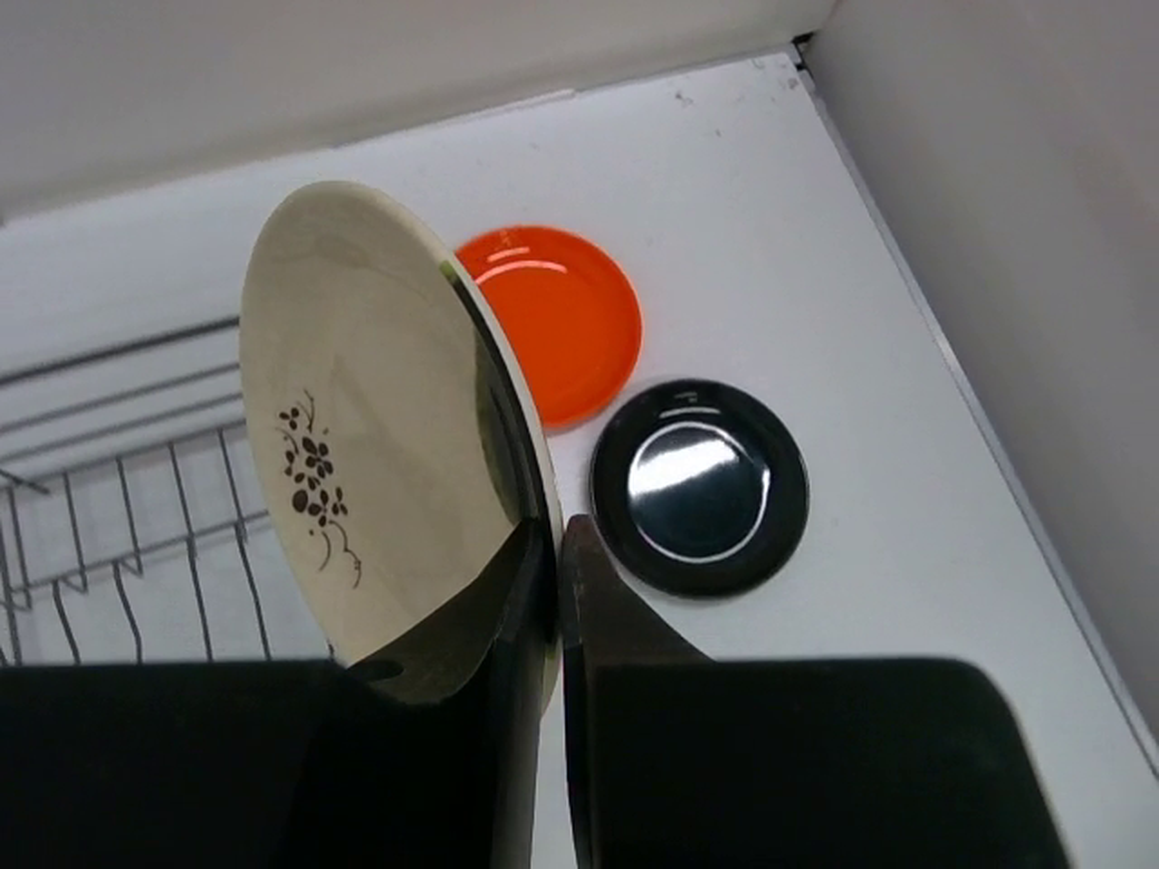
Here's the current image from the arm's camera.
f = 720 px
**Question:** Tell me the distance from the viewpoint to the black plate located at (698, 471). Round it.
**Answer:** about 19 inches

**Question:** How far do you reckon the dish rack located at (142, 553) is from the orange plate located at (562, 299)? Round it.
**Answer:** about 12 inches

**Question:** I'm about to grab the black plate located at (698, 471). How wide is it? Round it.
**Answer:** about 6 inches

